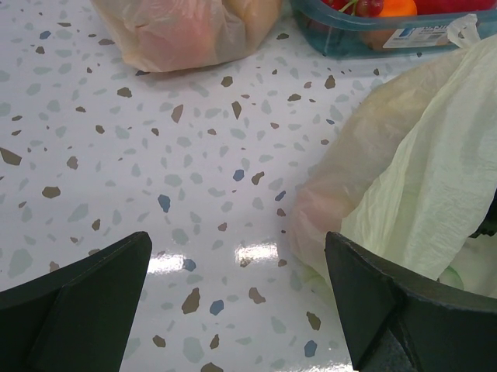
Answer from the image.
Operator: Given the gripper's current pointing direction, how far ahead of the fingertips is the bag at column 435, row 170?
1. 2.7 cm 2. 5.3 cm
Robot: 2
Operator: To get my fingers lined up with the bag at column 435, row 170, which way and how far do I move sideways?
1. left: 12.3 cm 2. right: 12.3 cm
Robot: 2
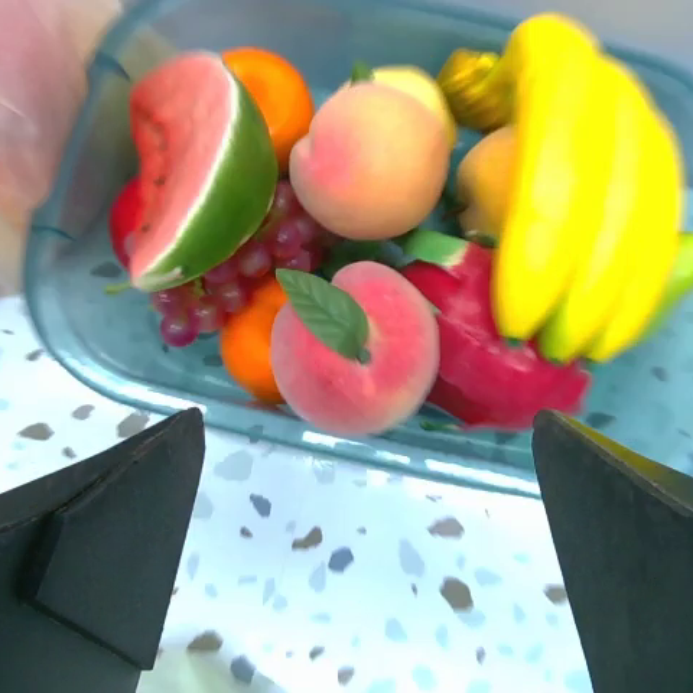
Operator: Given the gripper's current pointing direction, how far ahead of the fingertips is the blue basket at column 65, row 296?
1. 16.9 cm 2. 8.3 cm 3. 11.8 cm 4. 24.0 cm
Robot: 3
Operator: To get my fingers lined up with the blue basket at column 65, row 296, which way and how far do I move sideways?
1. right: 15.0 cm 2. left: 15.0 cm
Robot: 2
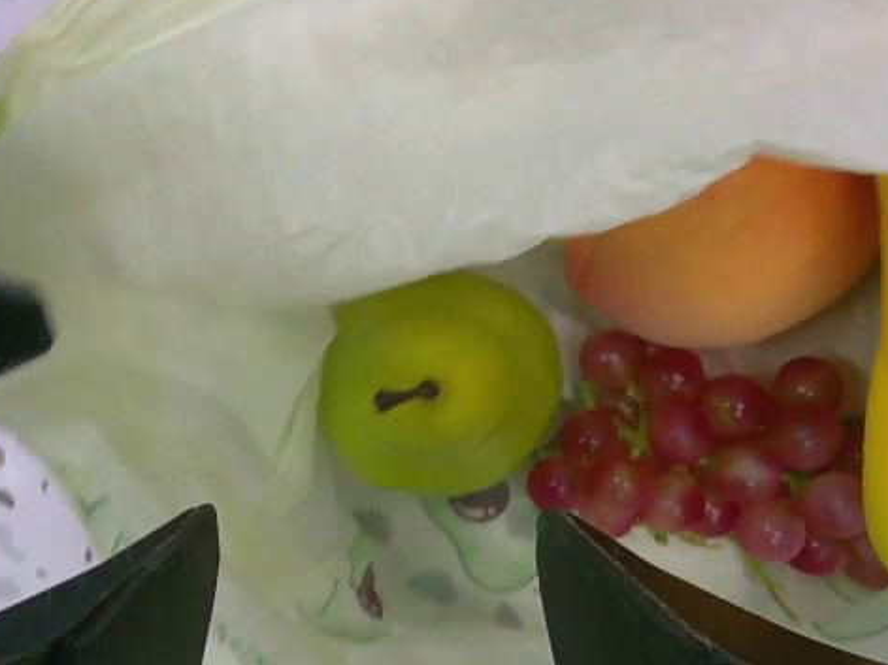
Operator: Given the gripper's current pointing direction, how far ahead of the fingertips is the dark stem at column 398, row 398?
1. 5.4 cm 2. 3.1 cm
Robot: 1
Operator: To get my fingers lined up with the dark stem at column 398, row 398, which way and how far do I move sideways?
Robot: Right: 0.6 cm.
